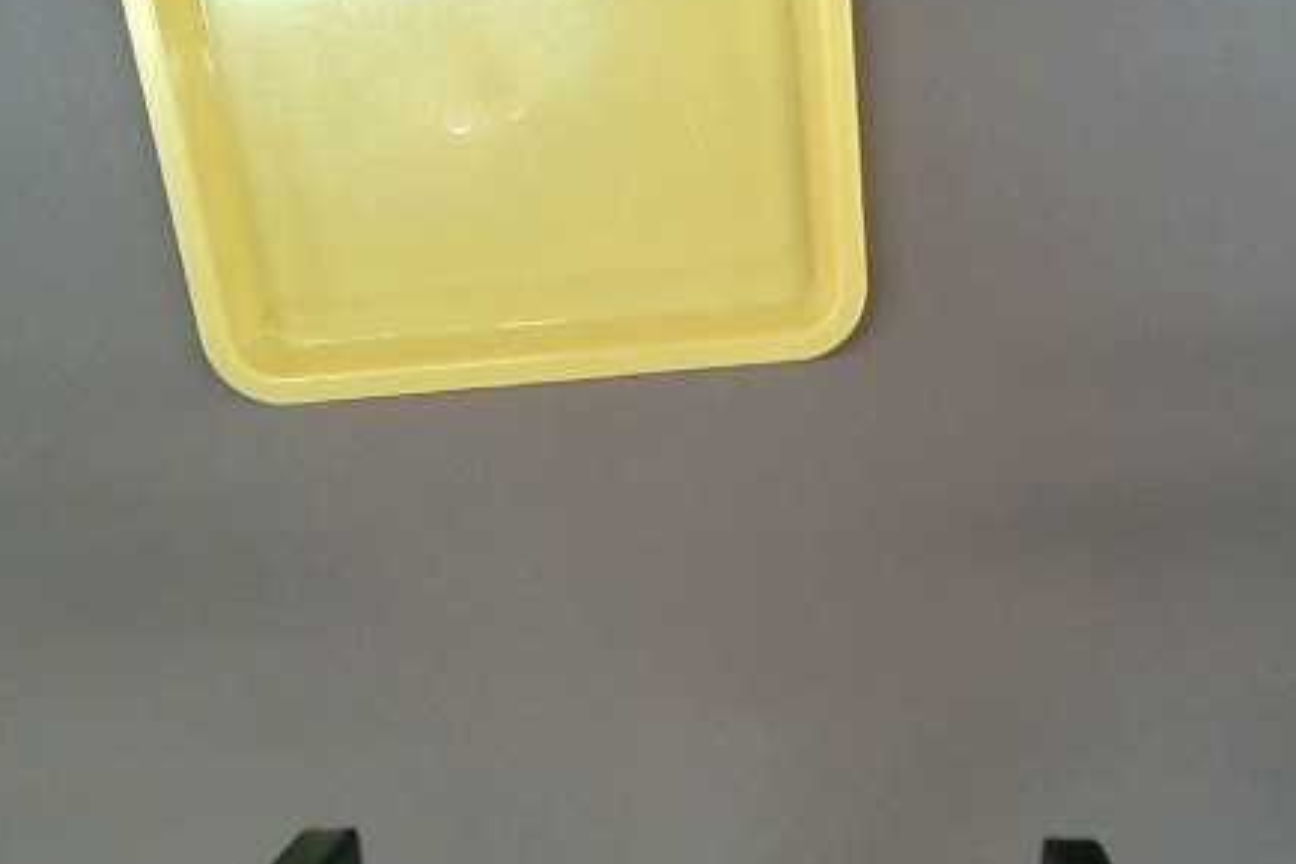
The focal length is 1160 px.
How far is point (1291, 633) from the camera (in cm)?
67.5
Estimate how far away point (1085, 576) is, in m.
0.66
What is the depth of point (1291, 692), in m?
0.69
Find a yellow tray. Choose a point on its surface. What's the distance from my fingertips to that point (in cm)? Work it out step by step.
Where the fingertips would meet: at (712, 859), depth ~ 16.4 cm
Yellow tray: at (499, 78), depth ~ 56.9 cm
Forward = object depth - fingertip depth = 56.9 - 16.4 = 40.5 cm
Right of the fingertips ~ -13.2 cm
Down from the fingertips ~ -23.8 cm
Straight-line distance = sqrt(forward**2 + right**2 + down**2) = sqrt(40.5**2 + (-13.2)**2 + (-23.8)**2) = 48.8 cm
